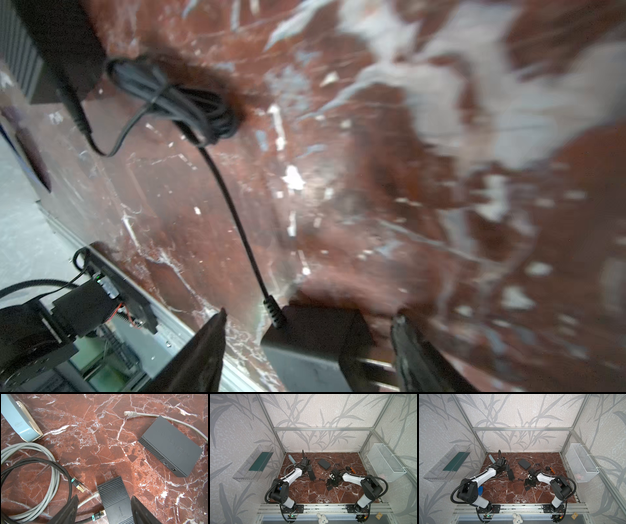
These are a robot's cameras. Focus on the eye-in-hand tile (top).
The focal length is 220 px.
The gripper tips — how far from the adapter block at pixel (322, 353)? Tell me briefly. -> From the end effector fingertips to the adapter block at pixel (322, 353) it is 1.5 centimeters.
